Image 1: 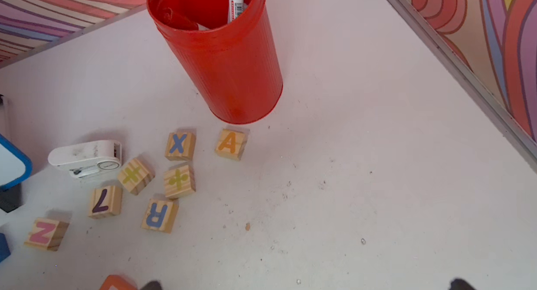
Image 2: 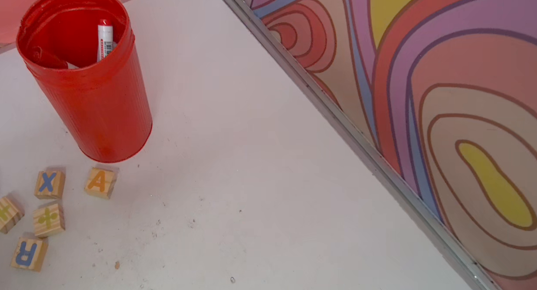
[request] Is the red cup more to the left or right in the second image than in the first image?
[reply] left
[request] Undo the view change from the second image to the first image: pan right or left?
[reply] right
